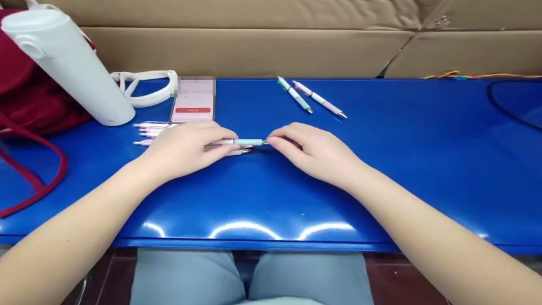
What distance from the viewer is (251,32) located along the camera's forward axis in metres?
0.345

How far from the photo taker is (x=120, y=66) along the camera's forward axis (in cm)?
35.5

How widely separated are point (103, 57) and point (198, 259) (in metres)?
0.513

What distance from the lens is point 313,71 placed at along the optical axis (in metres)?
0.471

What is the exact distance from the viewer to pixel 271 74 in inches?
17.97

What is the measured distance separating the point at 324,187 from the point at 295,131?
0.341 ft

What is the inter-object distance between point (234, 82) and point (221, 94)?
0.182ft

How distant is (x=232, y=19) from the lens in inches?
12.54

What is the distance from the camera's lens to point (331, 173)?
0.896ft

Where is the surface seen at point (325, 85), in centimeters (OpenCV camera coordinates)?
(11.9, -19.8, 48.7)

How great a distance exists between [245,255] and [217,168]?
47.3 cm

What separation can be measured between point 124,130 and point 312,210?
1.092 feet

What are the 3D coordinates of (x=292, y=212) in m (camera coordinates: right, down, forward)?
(0.023, 0.094, 0.291)

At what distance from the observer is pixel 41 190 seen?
24.2cm

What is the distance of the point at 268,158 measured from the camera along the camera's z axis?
1.062 ft

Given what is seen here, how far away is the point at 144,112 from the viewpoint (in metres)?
0.348

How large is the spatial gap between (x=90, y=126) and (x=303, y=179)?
1.196 feet

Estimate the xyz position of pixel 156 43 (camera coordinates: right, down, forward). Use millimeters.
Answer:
(-207, -263, 326)
